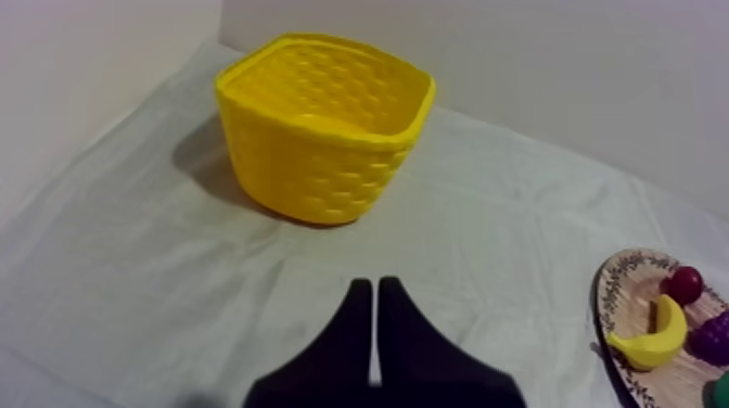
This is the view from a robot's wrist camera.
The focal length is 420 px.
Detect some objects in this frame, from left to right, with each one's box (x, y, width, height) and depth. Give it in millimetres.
- yellow basket: [216, 34, 219, 191], 354 mm
- patterned plate: [594, 248, 135, 160], 436 mm
- yellow banana: [606, 294, 82, 76], 325 mm

